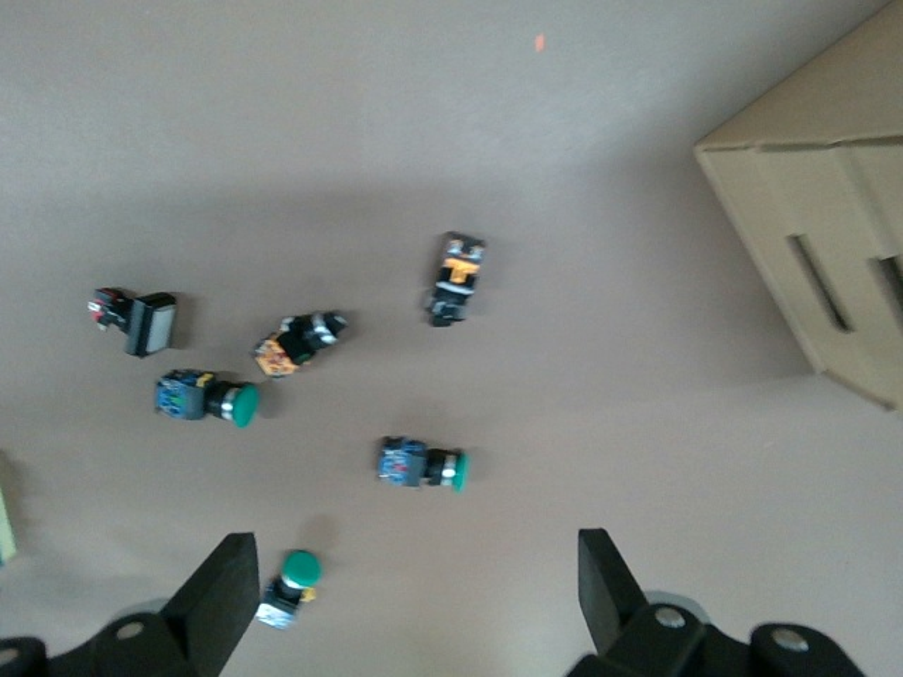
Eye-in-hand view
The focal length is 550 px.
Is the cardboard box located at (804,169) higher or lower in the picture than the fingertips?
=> higher
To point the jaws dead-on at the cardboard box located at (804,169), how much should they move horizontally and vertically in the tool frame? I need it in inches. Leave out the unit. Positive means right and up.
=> 8, 6
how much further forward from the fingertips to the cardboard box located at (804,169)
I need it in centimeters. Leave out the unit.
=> 16
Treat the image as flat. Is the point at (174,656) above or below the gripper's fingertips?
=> below
